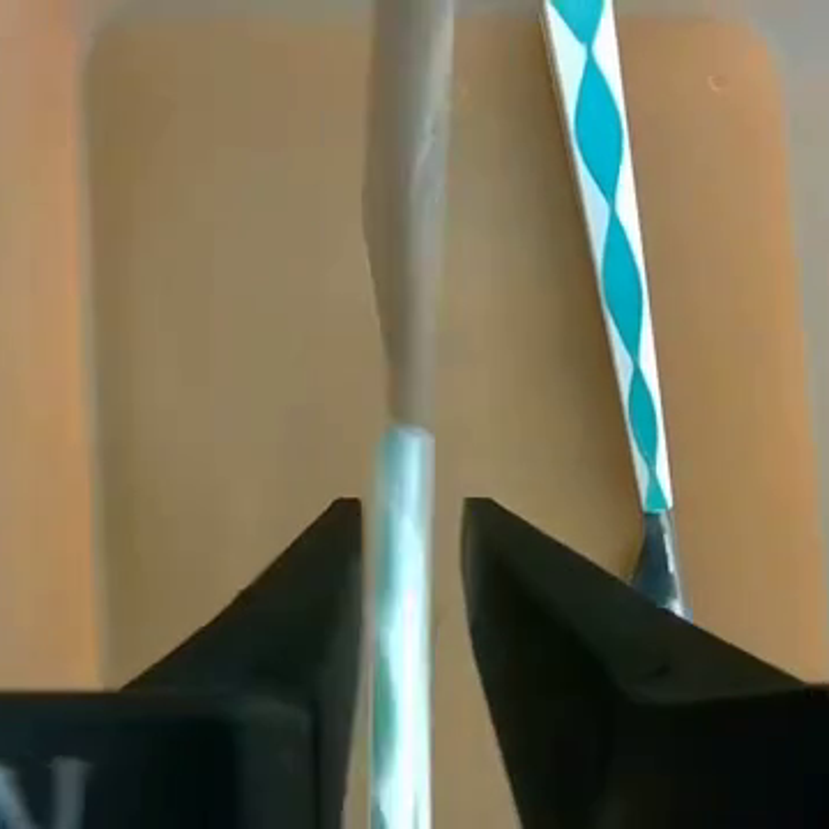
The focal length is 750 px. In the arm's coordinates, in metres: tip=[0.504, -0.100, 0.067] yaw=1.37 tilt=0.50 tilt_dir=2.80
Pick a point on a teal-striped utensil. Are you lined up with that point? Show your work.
Teal-striped utensil: pixel (406, 464)
Spot straight below the gripper: (383, 526)
Offset right in the image ≈ 0.005 m
Offset up in the image ≈ 0.013 m
Image right, in the arm's axes = (cos(yaw), sin(yaw)) = (cos(1.37), sin(1.37)) = (0.199, 0.980)
Image up, in the arm's axes = (-sin(yaw), cos(yaw)) = (-0.980, 0.199)
Move = offset right · image right + offset up · image up = 0.005 · (0.199, 0.980) + 0.013 · (-0.980, 0.199) = (-0.012, 0.007) m
New position = tip + move = (0.504, -0.100) + (-0.012, 0.007) = (0.492, -0.093) m
Distance to move = √((-0.012)² + 0.007²) = 0.014 m
Lined up (within 0.02 m)? 0.014 < 0.02, so yes
